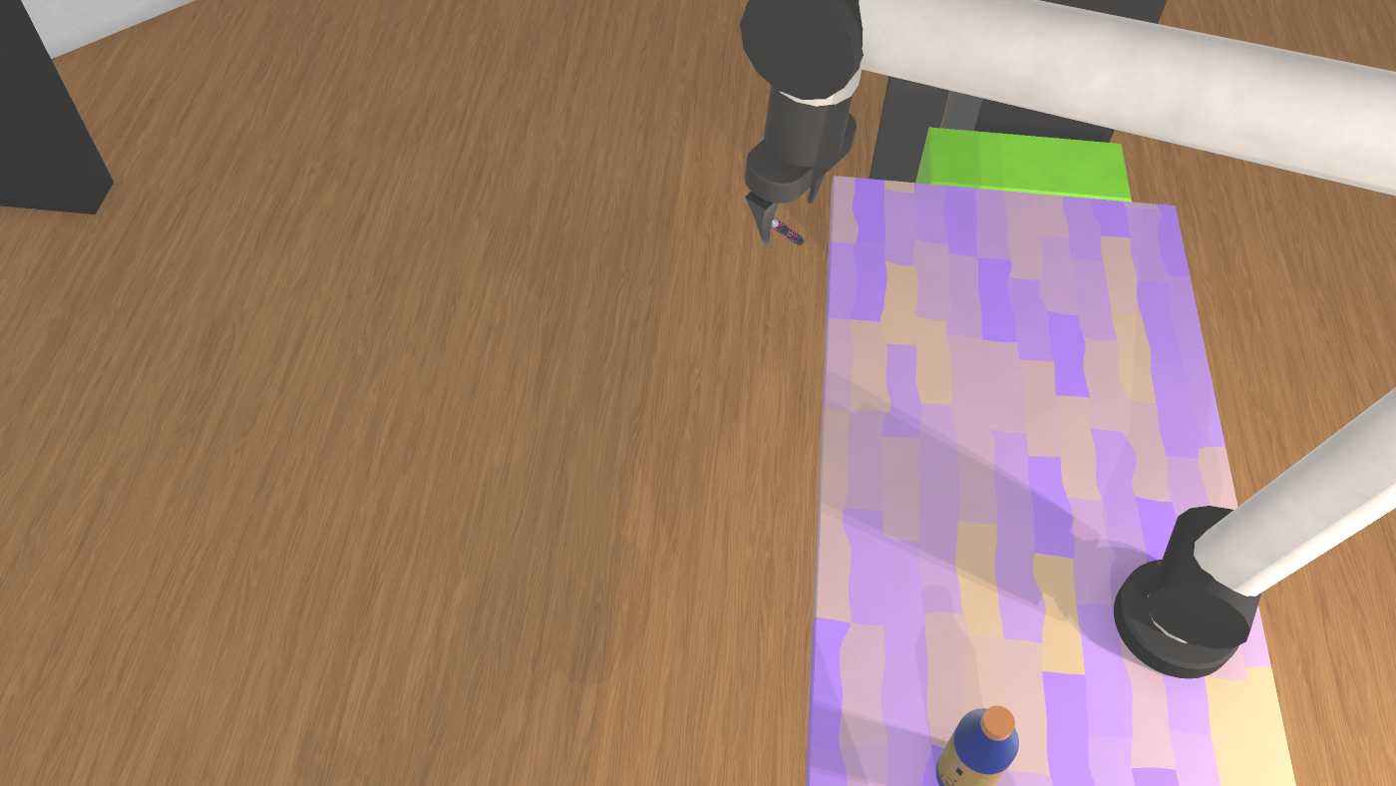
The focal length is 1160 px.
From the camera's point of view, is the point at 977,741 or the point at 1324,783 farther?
the point at 1324,783

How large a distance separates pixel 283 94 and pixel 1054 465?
2140 millimetres

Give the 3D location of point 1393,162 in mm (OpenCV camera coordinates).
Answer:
(472, -157, 786)

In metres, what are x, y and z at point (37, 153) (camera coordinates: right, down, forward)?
(-1.376, -0.499, 2.412)

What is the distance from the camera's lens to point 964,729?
114.2cm

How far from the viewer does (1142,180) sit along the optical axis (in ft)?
8.895

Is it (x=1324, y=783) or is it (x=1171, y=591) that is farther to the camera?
(x=1324, y=783)

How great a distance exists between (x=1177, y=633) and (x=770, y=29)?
789mm

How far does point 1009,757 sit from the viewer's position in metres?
1.130

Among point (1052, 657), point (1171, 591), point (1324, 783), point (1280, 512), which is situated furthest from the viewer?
point (1324, 783)

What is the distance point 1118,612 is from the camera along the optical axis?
133.3 centimetres

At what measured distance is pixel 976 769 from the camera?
1138 mm

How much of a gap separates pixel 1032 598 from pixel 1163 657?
0.153 metres

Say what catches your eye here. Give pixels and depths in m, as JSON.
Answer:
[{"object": "pen", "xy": [787, 231], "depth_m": 1.190}]

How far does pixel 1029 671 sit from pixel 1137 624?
0.132m

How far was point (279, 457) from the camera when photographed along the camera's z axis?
219.2cm

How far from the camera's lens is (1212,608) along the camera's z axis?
119.8cm

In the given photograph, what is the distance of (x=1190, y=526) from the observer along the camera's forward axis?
125.4 centimetres
